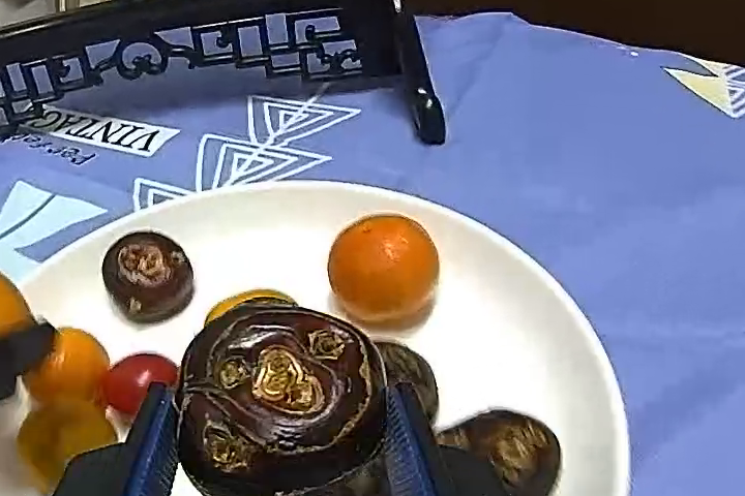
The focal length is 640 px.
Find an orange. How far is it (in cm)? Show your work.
Position in the image: (385, 259)
Edges: (328, 269), (439, 269)
Apparent size = 439 - 328 = 111 px
Physical size ~ 4.4 cm
Distance from the camera = focal length * physical size / apparent size = 640 * 4.4 / 111 = 25.4 cm
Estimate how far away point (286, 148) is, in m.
0.40
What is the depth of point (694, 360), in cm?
22.6
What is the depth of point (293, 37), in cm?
42.2
